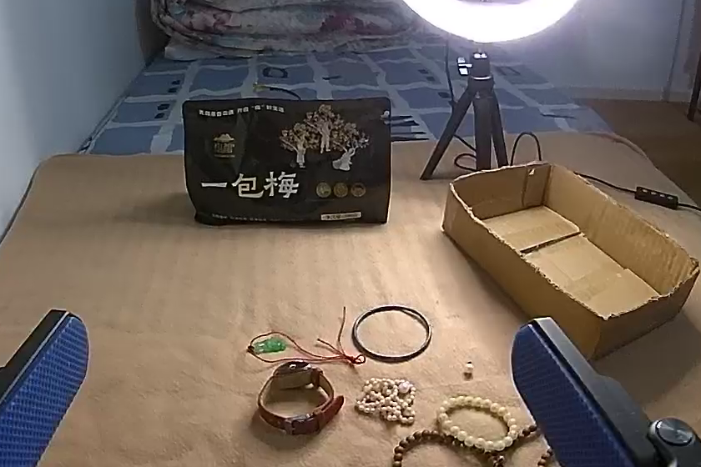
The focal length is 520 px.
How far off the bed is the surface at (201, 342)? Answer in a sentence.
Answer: It's 0.0 centimeters up.
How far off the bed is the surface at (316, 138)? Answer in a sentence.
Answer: Its height is 10.1 centimeters.
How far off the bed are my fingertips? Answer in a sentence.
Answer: I'd estimate 23.8 centimeters.
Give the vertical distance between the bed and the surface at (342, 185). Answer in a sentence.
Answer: It's 4.9 centimeters up.
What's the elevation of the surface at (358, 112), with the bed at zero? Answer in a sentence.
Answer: It's 12.9 centimeters up.
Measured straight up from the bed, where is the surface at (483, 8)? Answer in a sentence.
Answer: Its height is 24.4 centimeters.
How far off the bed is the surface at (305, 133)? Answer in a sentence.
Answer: It's 10.6 centimeters up.
